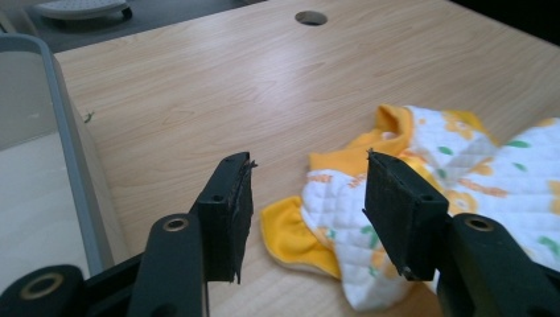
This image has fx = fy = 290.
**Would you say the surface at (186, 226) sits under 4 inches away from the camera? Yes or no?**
yes

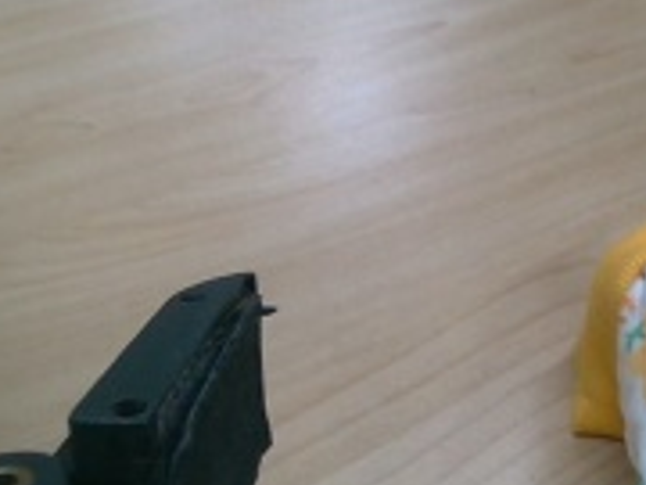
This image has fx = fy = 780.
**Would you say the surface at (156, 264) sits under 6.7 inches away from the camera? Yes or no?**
no

